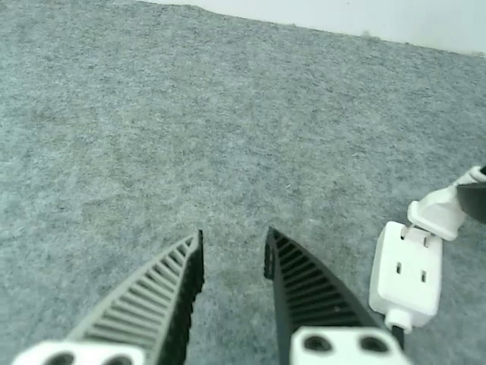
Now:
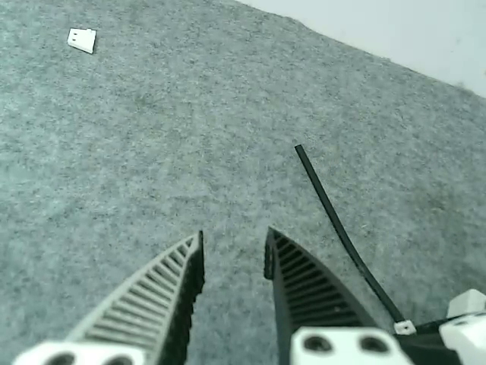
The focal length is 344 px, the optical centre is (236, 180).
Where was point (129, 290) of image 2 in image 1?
on the gripper
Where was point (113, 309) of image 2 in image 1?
on the gripper
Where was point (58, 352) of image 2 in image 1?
on the gripper
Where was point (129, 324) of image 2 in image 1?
on the gripper
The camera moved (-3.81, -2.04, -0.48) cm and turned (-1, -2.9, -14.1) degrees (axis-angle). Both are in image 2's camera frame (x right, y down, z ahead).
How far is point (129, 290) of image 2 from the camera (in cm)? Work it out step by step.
Same point in image 1: it moves with the camera, so can't triangulate
Depth by eye ≈ 9.4 cm
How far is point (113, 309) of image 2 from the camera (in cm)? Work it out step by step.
Same point in image 1: it moves with the camera, so can't triangulate
Depth by eye ≈ 8.8 cm
